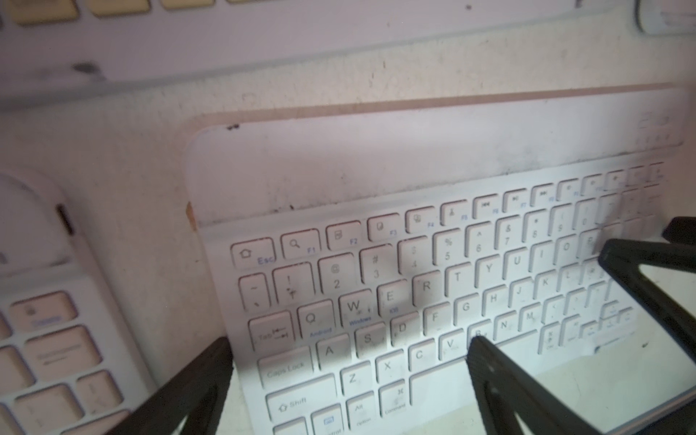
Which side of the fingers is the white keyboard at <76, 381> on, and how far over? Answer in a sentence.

The arm's lateral step to align the jaws with the white keyboard at <76, 381> is 3.6 in to the left.

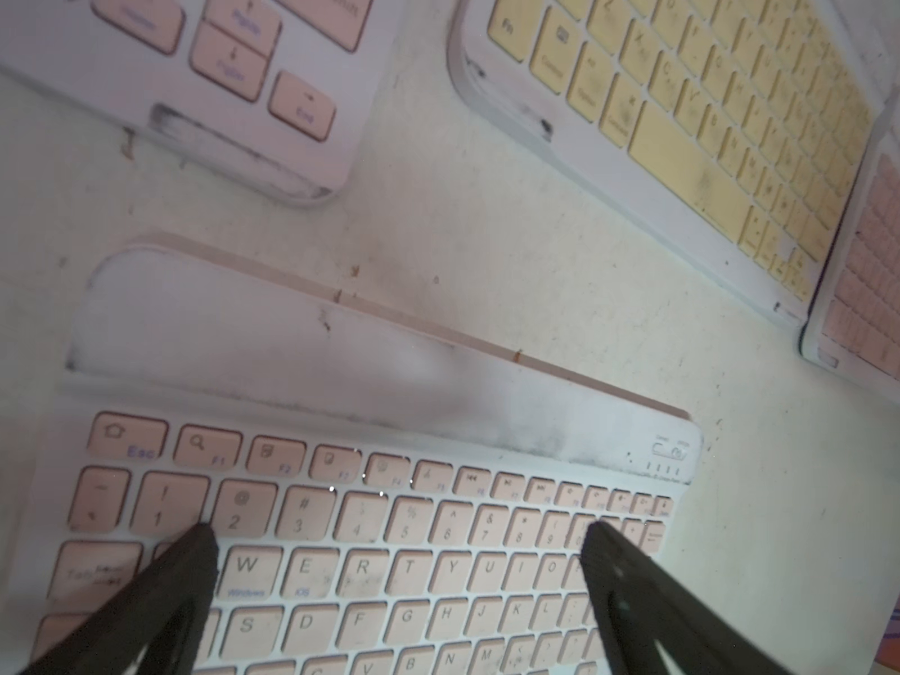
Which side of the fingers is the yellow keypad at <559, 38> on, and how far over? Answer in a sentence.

The arm's lateral step to align the jaws with the yellow keypad at <559, 38> is 1.9 in to the right.

